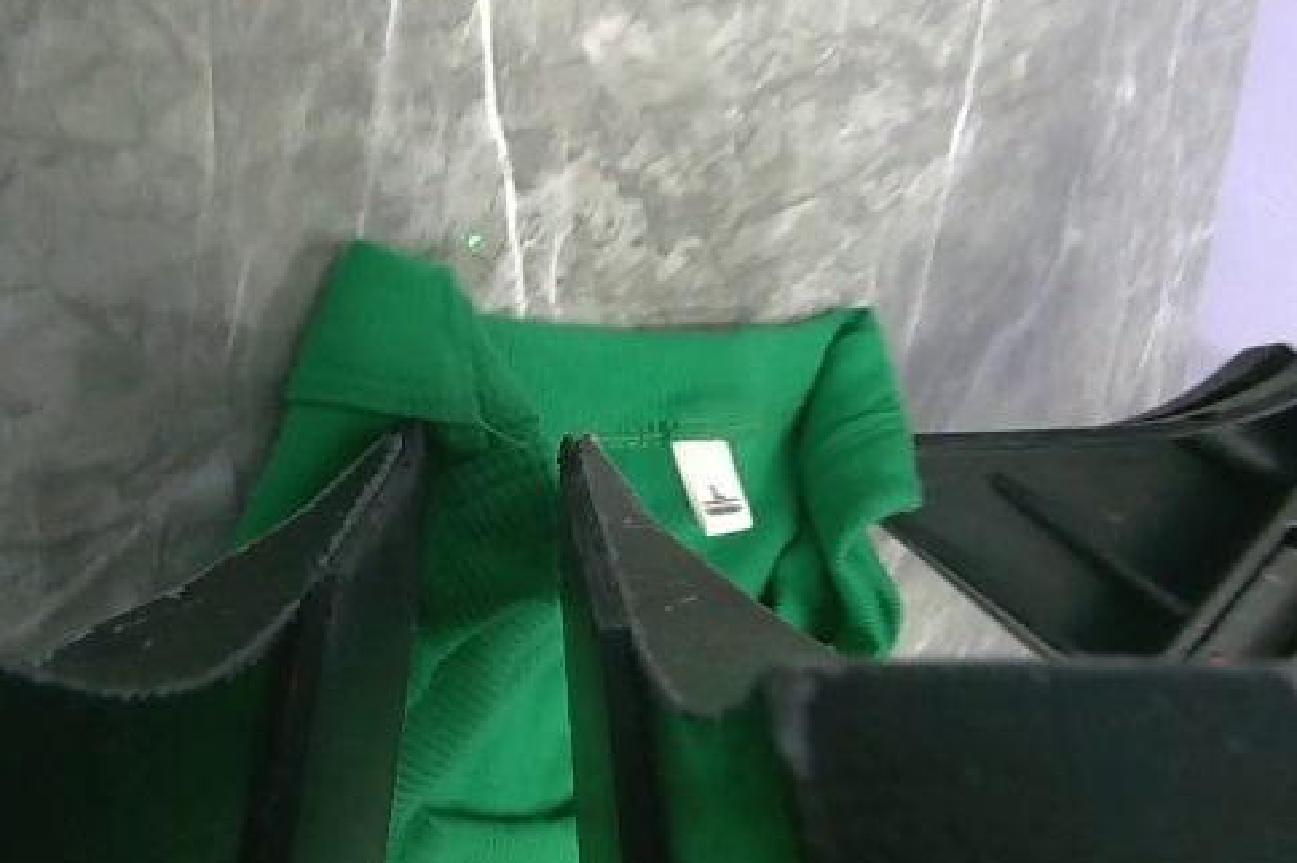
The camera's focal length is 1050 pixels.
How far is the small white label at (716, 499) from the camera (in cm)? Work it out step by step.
Real size ≈ 1.9 cm
Endpoints: (697, 438), (728, 535)
Apparent size = √((728 - 697)² + (535 - 438)²) = 102 px
Depth = focal length · real size / apparent size = 1050 · 1.9 / 102 = 19.6 cm
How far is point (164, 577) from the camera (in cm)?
13.8
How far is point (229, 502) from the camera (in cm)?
14.3
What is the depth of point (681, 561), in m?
0.097
